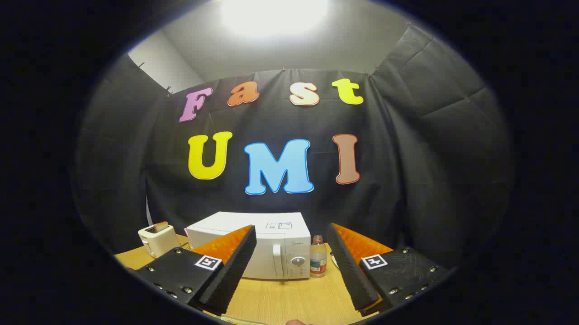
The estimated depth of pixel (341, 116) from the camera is 763 mm.
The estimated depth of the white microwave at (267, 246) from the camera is 349 mm.
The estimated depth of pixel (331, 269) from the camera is 432 mm.
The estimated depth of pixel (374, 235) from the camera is 676 mm.
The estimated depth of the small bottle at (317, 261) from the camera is 370 mm.
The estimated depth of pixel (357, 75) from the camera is 803 mm.
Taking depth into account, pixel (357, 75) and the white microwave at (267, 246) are 1245 mm apart.
